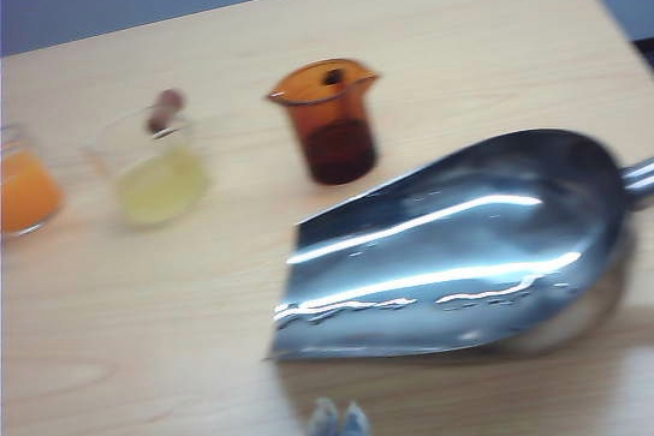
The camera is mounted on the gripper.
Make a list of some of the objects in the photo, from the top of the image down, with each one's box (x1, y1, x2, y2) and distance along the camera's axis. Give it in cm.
1. amber glass beaker: [267, 59, 379, 185], 31.3 cm
2. clear glass cup: [90, 106, 209, 226], 36.3 cm
3. glass of orange liquid: [0, 125, 63, 235], 38.1 cm

